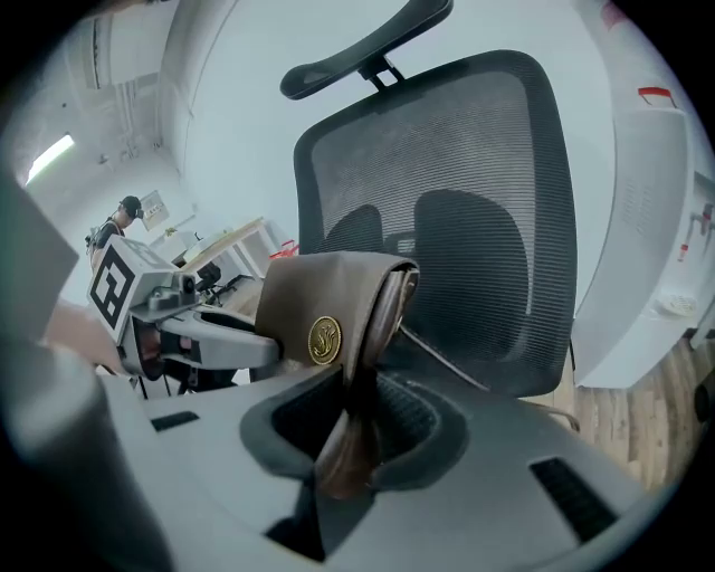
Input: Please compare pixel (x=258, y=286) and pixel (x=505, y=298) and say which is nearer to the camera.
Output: pixel (x=505, y=298)
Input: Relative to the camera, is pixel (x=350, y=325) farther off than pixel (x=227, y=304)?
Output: no
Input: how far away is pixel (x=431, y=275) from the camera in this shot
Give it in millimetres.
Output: 208 millimetres
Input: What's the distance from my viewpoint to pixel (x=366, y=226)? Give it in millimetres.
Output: 255 millimetres
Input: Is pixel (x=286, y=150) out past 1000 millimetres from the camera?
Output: no
